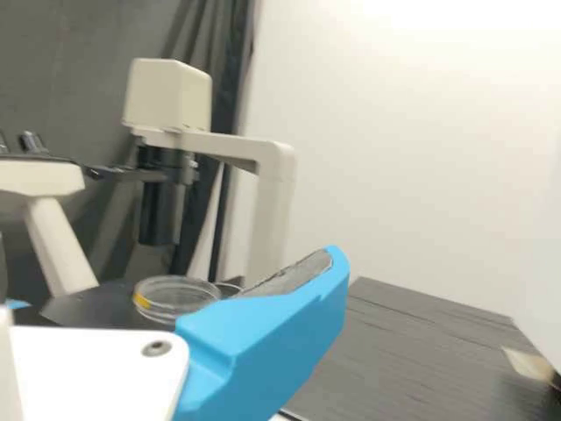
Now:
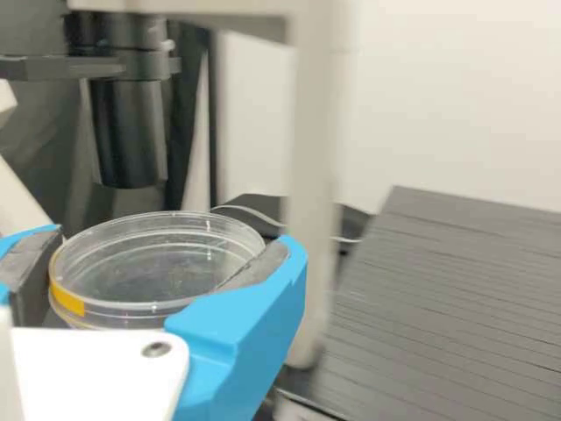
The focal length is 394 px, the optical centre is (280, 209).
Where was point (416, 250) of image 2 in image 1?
[361, 323]
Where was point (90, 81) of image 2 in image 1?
[145, 182]
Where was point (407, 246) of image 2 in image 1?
[355, 320]
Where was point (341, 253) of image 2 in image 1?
hidden
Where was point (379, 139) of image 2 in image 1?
[357, 239]
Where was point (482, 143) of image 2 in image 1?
[440, 250]
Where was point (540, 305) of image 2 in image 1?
[442, 368]
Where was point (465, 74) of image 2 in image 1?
[425, 194]
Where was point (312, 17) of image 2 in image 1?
[266, 162]
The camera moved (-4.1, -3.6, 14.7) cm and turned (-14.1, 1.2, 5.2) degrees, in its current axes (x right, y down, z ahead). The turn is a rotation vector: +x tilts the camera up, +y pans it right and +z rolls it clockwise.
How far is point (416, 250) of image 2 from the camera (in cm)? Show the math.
Same point in image 1: (361, 323)
Lens distortion: small
Corrected for the turn = (361, 323) rotated by (14.1, -1.2, -5.2) degrees = (355, 216)
Shift in x = 355 - 416 = -61 px
Pixels from centre = 355 - 280 = 75 px
Depth = (focal length * move right - pixels from centre * move ahead) / shift = (394 * (-4.1) - 75 * 14.7) / (-61) = (-1615.4 - 1102.5) / (-61) = -2717.9 / (-61) = 44.6 cm
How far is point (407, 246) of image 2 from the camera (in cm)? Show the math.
Same point in image 1: (355, 320)
Lens distortion: small
Corrected for the turn = (355, 320) rotated by (14.1, -1.2, -5.2) degrees = (349, 214)
Shift in x = 349 - 407 = -58 px
Pixels from centre = 349 - 280 = 69 px
Depth = (focal length * move right - pixels from centre * move ahead) / shift = (394 * (-4.1) - 69 * 14.7) / (-58) = (-1615.4 - 1014.3) / (-58) = -2629.7 / (-58) = 45.3 cm
